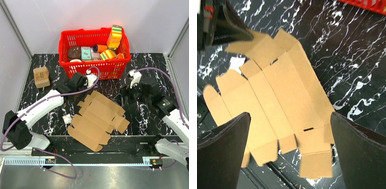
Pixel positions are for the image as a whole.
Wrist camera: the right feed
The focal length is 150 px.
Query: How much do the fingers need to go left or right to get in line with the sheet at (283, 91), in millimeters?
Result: left: 18 mm
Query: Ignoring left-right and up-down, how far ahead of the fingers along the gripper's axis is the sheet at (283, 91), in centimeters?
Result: 16.3 cm
